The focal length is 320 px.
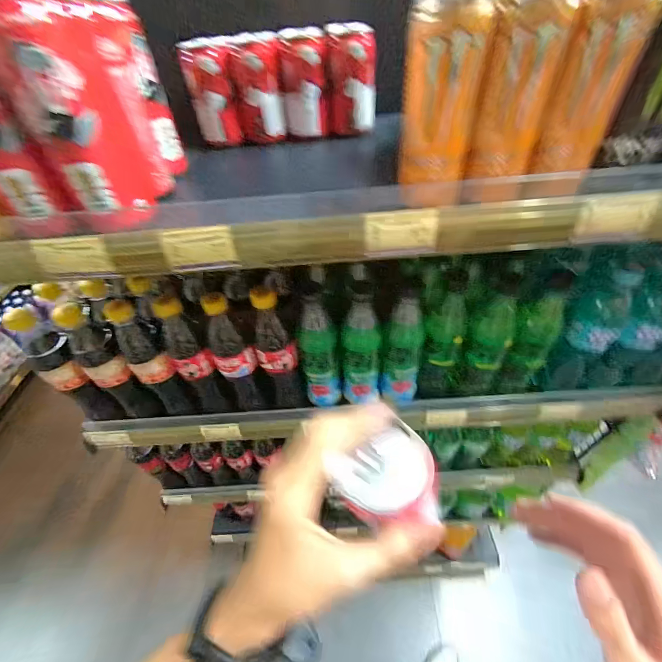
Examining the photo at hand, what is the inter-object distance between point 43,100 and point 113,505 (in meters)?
2.02

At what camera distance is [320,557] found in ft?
0.67

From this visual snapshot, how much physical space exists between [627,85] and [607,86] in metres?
0.01

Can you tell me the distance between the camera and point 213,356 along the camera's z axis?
1.523ft

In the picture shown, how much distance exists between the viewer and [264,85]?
454 millimetres

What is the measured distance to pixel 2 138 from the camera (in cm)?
25.7

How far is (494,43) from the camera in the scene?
234 mm

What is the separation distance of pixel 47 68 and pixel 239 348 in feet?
1.04

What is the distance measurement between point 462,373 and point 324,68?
0.48 meters

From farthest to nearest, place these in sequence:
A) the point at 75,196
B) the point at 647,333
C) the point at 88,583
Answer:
the point at 88,583, the point at 647,333, the point at 75,196

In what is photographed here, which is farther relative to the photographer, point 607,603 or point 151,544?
point 151,544

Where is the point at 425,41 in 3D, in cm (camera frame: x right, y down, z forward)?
(6.8, -20.7, 23.2)

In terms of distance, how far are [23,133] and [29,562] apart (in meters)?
2.17

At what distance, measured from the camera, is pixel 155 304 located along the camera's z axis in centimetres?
41.9

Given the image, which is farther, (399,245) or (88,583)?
(88,583)

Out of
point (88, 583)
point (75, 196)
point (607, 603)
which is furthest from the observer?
point (88, 583)

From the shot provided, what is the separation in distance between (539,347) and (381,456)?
38.5cm

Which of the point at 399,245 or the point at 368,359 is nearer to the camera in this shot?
the point at 399,245

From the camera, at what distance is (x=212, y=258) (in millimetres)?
320

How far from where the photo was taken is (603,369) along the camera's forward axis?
1.655ft

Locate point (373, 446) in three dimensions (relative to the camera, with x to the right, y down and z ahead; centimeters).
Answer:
(2.8, 7.6, 21.3)

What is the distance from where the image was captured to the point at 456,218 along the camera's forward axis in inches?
12.24

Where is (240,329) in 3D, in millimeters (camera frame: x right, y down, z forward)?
(-123, -2, 442)
